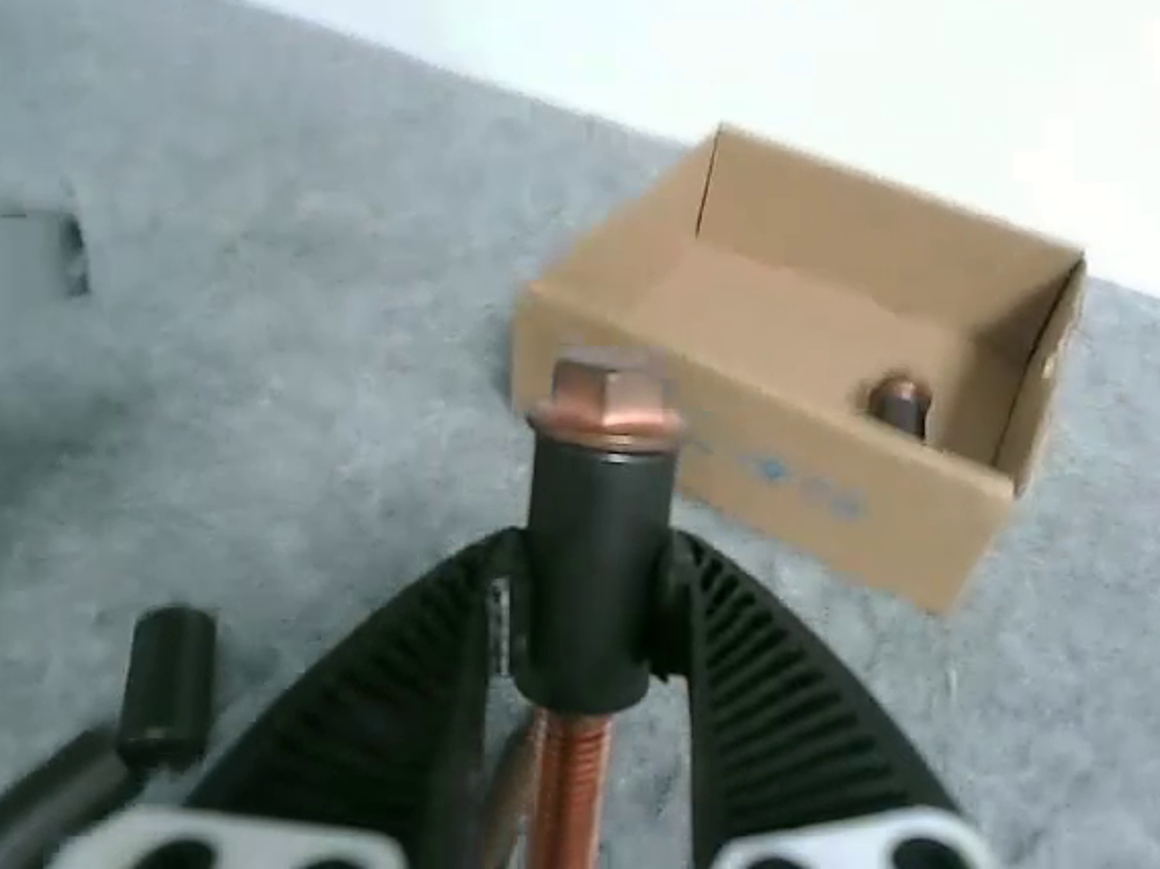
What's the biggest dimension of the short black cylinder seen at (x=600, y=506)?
close to 35 mm
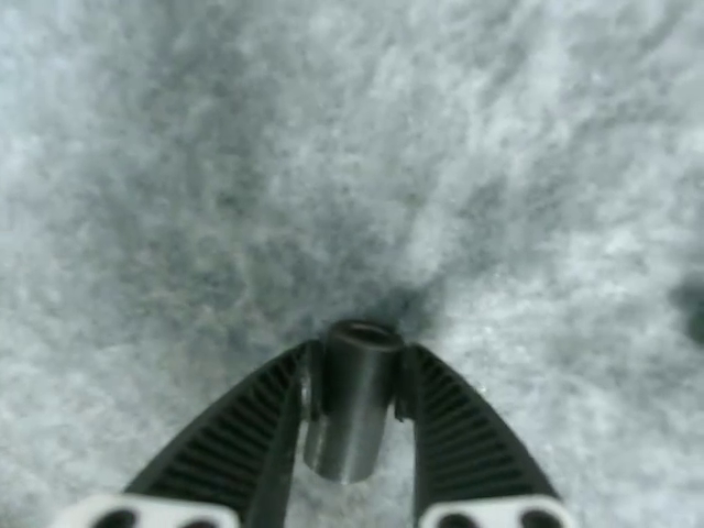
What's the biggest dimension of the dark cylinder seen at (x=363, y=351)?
close to 37 mm
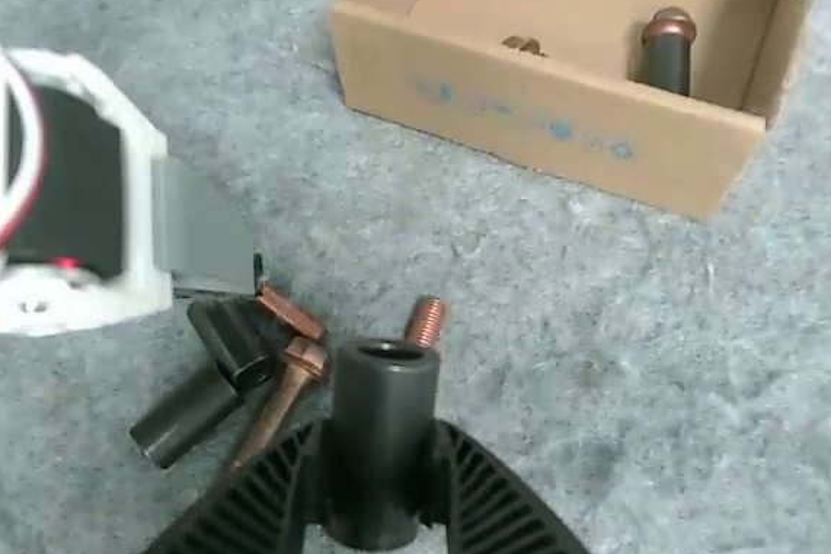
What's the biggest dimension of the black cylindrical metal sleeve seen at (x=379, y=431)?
close to 39 mm
